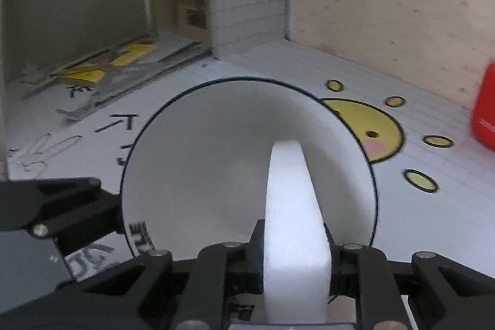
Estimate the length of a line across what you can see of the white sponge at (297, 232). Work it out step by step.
Actual size ≈ 1.9 cm
Endpoints: (264, 232), (325, 233)
Size in pixels = √((325 - 264)² + (233 - 232)²) = 61 px
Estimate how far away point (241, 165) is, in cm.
18.6
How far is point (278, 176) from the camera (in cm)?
14.0
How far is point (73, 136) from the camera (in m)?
0.335
